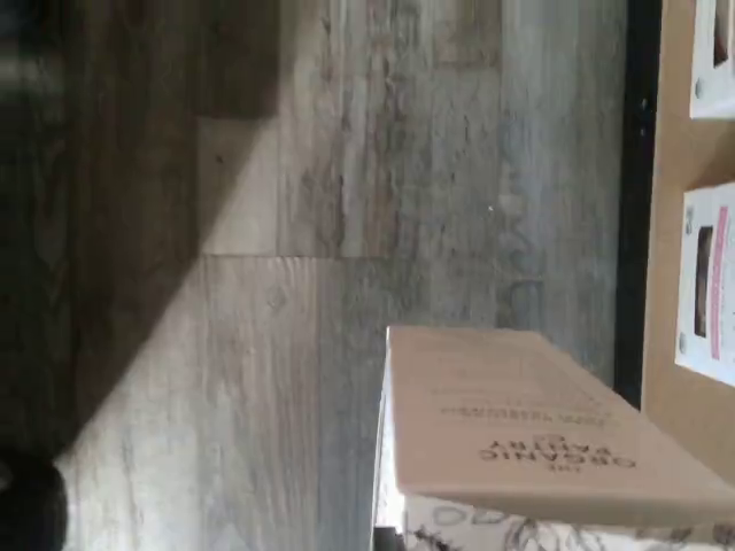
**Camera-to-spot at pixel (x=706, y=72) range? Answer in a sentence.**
The spot at pixel (x=706, y=72) sits about 0.452 metres away.

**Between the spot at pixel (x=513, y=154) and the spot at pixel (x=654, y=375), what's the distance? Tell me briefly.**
Roughly 0.197 metres in a straight line.

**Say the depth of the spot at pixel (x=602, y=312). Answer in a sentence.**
It's 0.557 metres away.

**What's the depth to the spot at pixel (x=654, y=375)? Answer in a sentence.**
I'd say 0.489 metres.

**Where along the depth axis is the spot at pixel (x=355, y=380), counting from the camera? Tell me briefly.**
Depth: 0.558 metres.

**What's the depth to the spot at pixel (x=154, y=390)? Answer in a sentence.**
It's about 0.556 metres away.

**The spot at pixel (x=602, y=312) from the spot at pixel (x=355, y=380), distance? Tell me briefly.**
~0.206 metres

